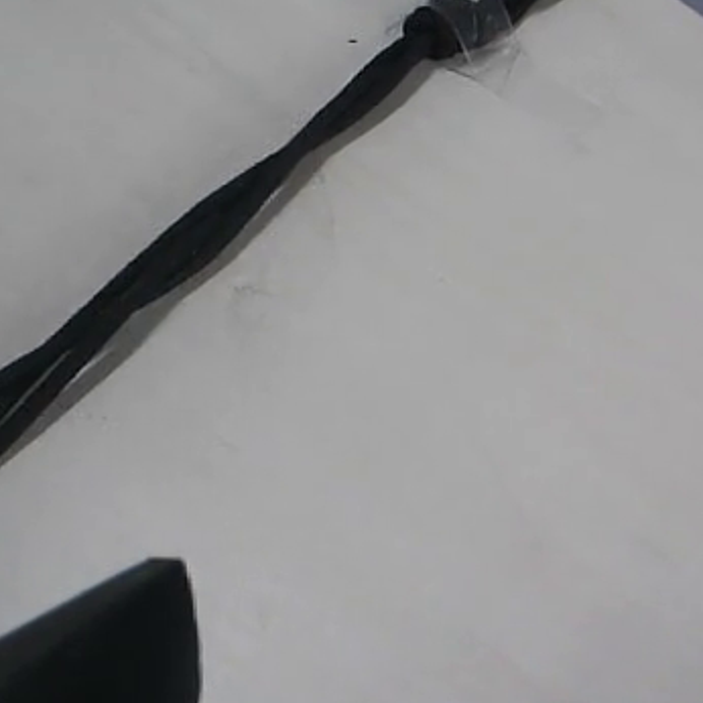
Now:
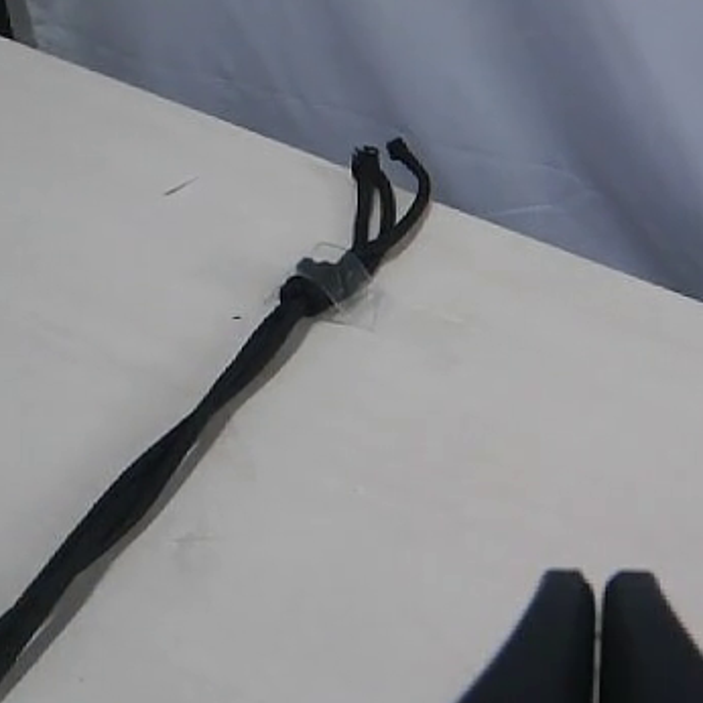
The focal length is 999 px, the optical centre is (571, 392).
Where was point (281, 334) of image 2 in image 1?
[397, 74]
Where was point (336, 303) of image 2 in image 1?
[465, 51]
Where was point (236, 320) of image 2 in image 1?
[352, 44]
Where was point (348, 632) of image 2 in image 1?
[400, 440]
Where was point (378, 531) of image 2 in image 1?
[457, 334]
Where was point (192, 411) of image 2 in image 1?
[281, 147]
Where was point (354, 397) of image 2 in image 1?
[464, 170]
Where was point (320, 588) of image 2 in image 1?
[380, 382]
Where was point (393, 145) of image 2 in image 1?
out of view
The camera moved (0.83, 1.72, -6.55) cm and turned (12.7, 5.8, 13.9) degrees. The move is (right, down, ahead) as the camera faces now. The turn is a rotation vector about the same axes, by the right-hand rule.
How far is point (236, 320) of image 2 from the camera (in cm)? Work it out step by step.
Same point in image 1: (352, 44)
Lens distortion: small
Corrected for the turn = (352, 44) rotated by (-12.7, -5.8, -13.9) degrees = (206, 342)
Parallax in x = 206 - 236 = -30 px
Pixels from centre = 206 - 571 = -365 px
Depth = (focal length × move right - pixels from centre × move ahead) / parallax = (999 × 0.83 - (-365) × (-6.55)) / (-30) = (829.17 - 2390.75) / (-30) = -1561.58 / (-30) = 52.1 cm
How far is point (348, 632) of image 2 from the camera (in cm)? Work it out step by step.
Same point in image 1: (400, 440)
Lens distortion: small
Corrected for the turn = (400, 440) rotated by (-12.7, -5.8, -13.9) degrees = (331, 726)
Parallax in y = 726 - 632 = 94 px
Pixels from centre = 726 - 392 = 334 px
Depth = (focal length × move down - pixels from centre × move ahead) / parallax = (999 × 1.72 - 334 × (-6.55)) / 94 = (1718.28 - (-2187.7)) / 94 = 3905.98 / 94 = 41.6 cm
